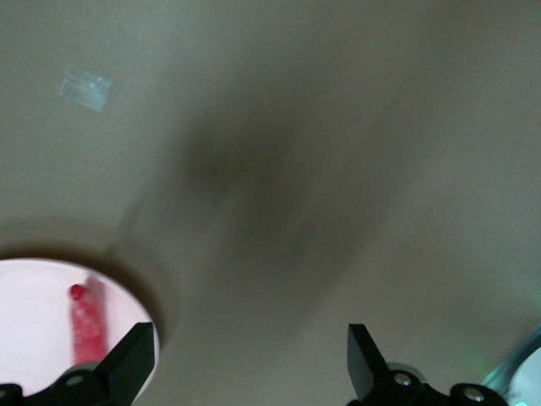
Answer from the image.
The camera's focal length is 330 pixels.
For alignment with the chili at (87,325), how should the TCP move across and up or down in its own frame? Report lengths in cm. 15.9 cm left, then 5.7 cm down
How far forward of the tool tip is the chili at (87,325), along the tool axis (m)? about 0.127 m
